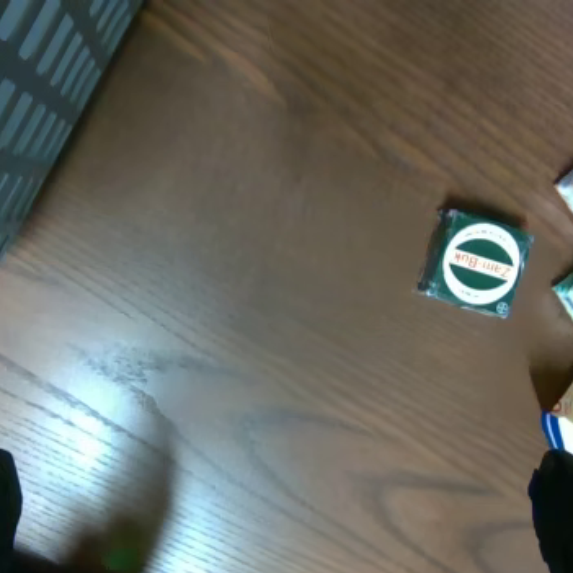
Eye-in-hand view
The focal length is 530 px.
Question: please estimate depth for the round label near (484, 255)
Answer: 36.3cm

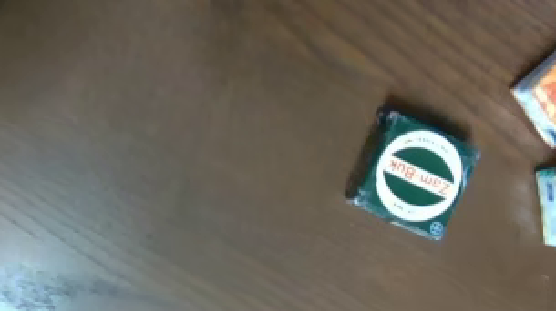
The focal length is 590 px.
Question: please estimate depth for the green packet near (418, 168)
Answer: 36.2cm

